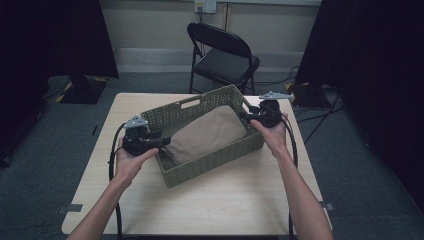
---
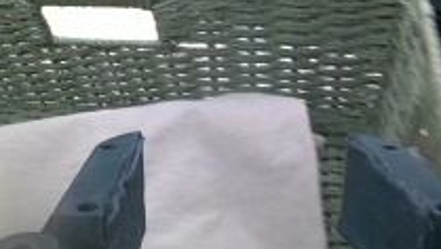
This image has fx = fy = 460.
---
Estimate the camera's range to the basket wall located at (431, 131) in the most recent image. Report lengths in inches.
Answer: 7.3 inches
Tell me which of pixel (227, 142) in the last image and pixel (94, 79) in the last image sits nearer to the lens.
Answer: pixel (227, 142) in the last image
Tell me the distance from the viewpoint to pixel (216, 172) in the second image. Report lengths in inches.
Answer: 9.2 inches
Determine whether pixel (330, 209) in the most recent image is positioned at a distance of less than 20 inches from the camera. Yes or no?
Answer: yes
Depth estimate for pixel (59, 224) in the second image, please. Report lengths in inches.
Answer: 2.8 inches
